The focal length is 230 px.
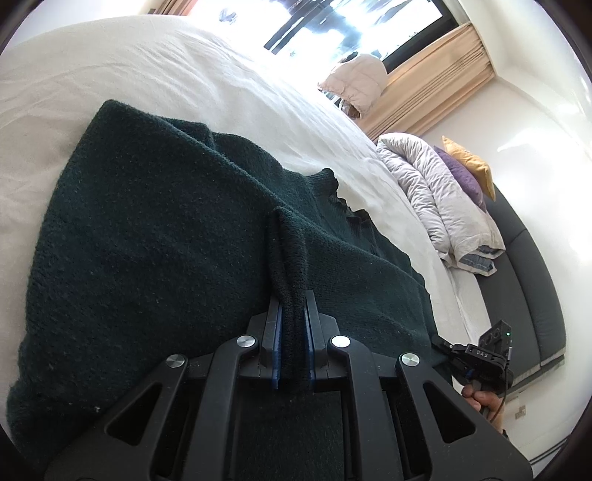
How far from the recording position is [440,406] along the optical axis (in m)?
0.047

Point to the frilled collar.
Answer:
(342, 202)

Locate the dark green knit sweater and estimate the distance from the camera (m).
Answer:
[155, 237], 0.099 m

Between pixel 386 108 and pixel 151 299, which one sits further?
pixel 386 108

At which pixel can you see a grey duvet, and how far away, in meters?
[433,192], 1.047 meters

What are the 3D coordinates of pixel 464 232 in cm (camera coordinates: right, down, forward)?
(81.2, -3.4, 84.7)

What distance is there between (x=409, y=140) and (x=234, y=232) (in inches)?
56.53

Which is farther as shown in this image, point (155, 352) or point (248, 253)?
point (248, 253)

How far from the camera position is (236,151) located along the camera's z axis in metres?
0.167

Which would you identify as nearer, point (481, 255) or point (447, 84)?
point (481, 255)

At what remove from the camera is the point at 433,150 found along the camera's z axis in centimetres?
109.1

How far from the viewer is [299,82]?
0.840m

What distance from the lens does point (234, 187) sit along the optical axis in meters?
0.138

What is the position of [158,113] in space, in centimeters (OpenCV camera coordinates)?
(-10.6, -10.0, 13.9)

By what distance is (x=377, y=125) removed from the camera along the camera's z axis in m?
2.179

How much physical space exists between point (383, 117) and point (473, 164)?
55.09 inches

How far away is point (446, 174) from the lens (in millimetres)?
984

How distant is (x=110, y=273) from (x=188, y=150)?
82 millimetres

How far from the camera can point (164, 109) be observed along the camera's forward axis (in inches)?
5.80

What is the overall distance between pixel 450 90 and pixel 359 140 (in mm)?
2207
